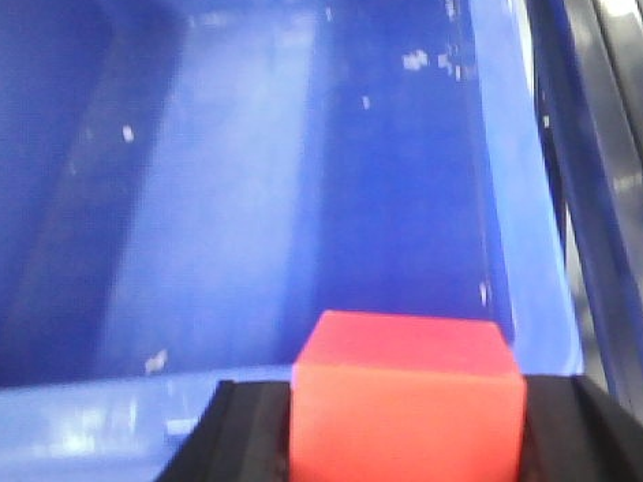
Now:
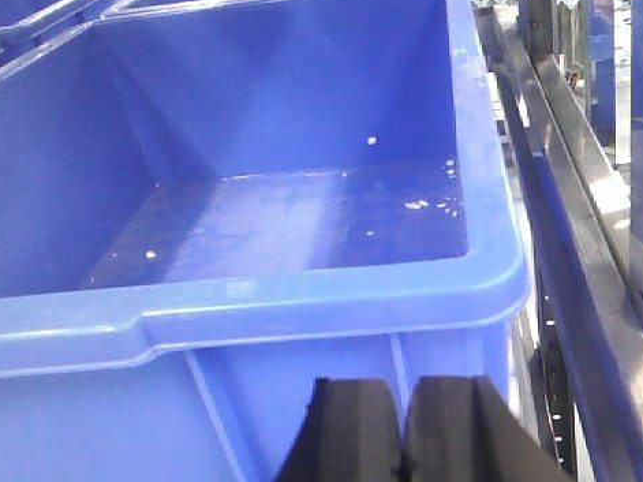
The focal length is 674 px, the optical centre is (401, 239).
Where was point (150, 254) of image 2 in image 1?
[128, 133]
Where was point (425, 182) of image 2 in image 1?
[422, 24]
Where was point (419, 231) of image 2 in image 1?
[421, 100]
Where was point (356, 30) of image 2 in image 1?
out of view
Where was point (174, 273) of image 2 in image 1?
[158, 161]
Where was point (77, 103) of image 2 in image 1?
out of view
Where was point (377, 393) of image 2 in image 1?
on the gripper
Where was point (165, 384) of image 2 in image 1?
hidden
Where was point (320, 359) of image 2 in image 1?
hidden
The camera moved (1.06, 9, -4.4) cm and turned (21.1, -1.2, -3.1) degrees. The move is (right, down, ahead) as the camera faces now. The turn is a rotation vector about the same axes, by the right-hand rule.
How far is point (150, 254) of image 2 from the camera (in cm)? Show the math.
Same point in image 1: (128, 133)
Lens distortion: small
Corrected for the turn = (128, 133) rotated by (-21.1, 1.2, 3.1) degrees = (142, 370)
Shift in y = 370 - 254 = 116 px
Pixels from centre = 370 - 239 = 131 px
Depth = (focal length · move down - pixels from centre · move ahead) / shift = (674 · 9 - 131 · (-4.4)) / 116 = (6066 - (-576.4)) / 116 = 6642.4 / 116 = 57.3 cm
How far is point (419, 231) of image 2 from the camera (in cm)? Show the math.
Same point in image 1: (421, 100)
Lens distortion: small
Corrected for the turn = (421, 100) rotated by (-21.1, 1.2, 3.1) degrees = (436, 353)
Shift in y = 353 - 231 = 122 px
Pixels from centre = 353 - 239 = 114 px
Depth = (focal length · move down - pixels from centre · move ahead) / shift = (674 · 9 - 114 · (-4.4)) / 122 = (6066 - (-501.6)) / 122 = 6567.6 / 122 = 53.8 cm
